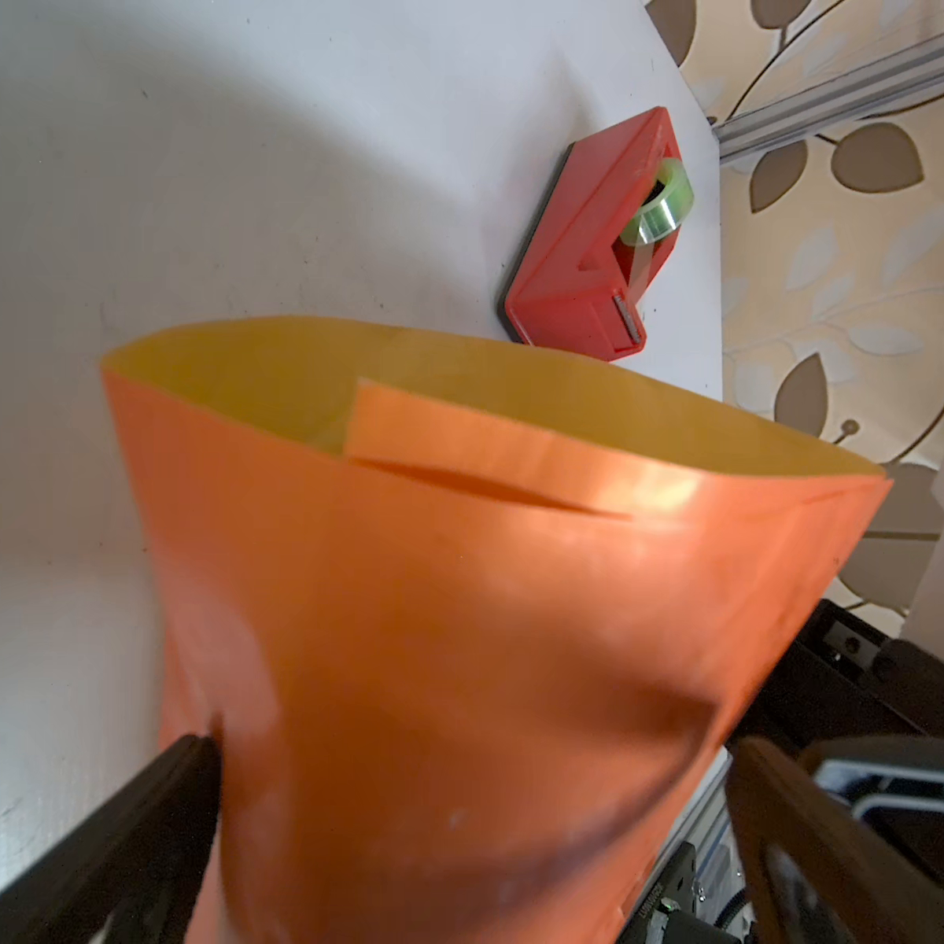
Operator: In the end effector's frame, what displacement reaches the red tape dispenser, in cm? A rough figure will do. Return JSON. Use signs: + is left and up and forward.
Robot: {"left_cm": -8, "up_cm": 8, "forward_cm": 26}
